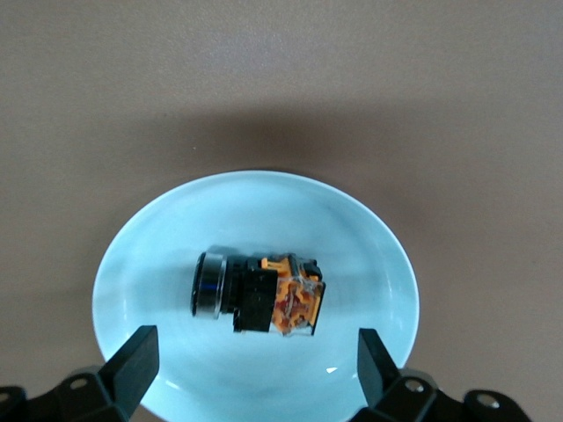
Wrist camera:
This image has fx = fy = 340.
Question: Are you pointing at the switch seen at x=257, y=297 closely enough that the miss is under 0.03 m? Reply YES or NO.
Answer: YES

